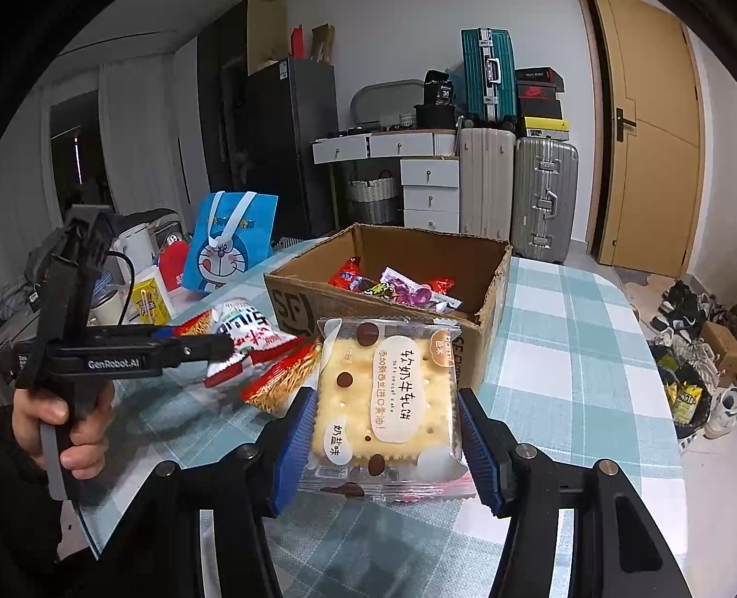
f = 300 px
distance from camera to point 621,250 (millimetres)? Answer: 1554 mm.
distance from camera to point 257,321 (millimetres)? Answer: 236 mm.
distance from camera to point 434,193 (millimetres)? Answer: 1828 mm.
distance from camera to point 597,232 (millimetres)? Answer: 1709 mm.
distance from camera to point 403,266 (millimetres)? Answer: 394 mm.
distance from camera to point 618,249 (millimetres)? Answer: 1564 mm.
